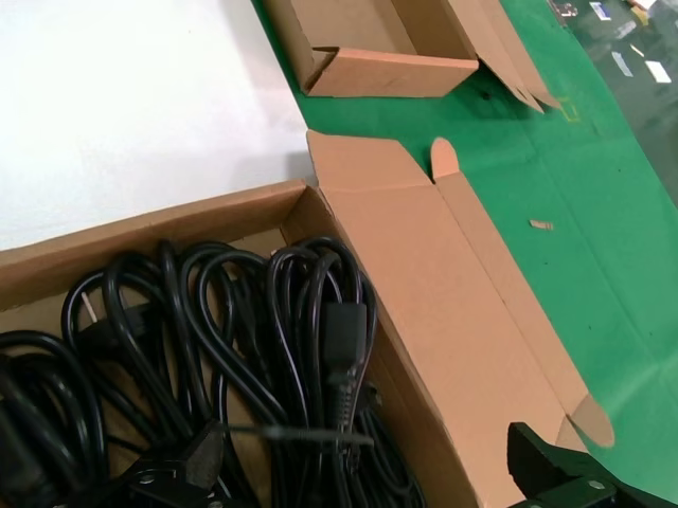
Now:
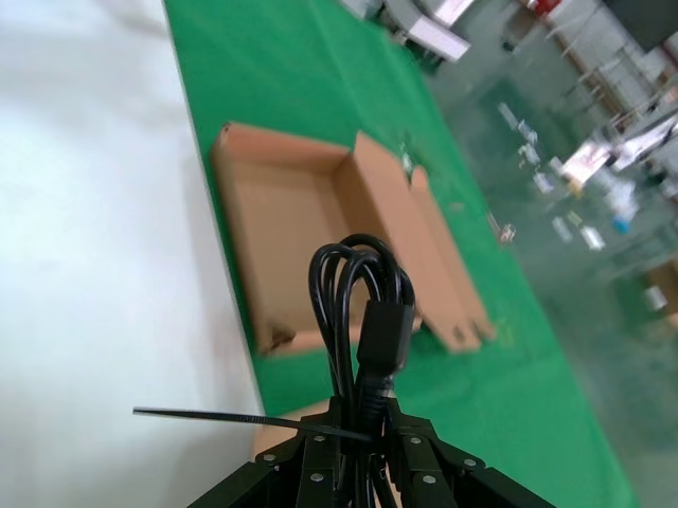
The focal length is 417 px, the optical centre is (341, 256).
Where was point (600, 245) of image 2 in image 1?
[666, 81]
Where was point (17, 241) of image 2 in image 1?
out of view
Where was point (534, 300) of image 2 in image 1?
[601, 80]
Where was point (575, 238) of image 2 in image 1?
[637, 75]
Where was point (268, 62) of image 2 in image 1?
out of view
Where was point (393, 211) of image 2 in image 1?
out of view
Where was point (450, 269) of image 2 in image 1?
[504, 39]
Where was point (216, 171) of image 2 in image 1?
out of view
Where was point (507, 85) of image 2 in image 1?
out of view
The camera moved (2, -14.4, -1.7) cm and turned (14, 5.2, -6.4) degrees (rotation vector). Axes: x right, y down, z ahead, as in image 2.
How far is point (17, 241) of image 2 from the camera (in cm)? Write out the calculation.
Same point in image 1: out of view, so can't triangulate
Estimated depth ≈ 29.7 cm
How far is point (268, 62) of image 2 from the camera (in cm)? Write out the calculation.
Same point in image 1: out of view, so can't triangulate
Estimated depth ≈ 62.3 cm
